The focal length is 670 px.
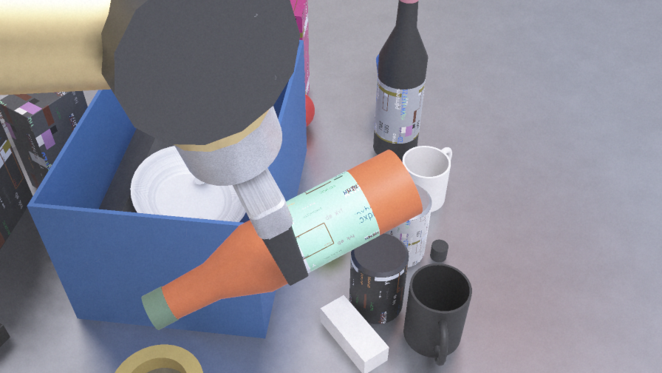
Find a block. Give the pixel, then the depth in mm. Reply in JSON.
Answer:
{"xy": [354, 334], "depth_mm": 864}

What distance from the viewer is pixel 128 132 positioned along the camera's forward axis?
102.5cm

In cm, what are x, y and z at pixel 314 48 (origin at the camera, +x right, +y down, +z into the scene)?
(-3.4, -28.5, 139.4)

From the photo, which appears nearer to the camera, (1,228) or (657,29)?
(1,228)

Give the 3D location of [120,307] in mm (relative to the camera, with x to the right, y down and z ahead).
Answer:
(-276, 159, 885)

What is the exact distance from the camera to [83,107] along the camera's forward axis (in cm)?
103.6

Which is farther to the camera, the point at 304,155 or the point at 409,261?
the point at 304,155

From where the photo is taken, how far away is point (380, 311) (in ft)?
2.91

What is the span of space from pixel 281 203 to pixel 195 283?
0.500ft

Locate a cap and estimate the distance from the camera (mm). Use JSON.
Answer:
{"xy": [439, 251], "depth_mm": 974}

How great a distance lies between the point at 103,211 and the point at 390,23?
0.89 metres

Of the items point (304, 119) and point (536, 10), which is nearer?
point (304, 119)

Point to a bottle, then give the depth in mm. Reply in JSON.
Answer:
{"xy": [317, 231], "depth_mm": 523}

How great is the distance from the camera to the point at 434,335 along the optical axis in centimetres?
84.1

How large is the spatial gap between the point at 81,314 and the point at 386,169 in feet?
1.84

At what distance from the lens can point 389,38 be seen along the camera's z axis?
1019mm

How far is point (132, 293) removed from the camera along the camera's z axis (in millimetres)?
860

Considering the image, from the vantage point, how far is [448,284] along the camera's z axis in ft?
2.89

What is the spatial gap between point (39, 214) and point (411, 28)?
0.57 meters

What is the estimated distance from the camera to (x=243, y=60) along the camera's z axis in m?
0.33

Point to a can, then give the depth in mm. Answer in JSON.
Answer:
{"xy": [378, 278], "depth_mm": 839}
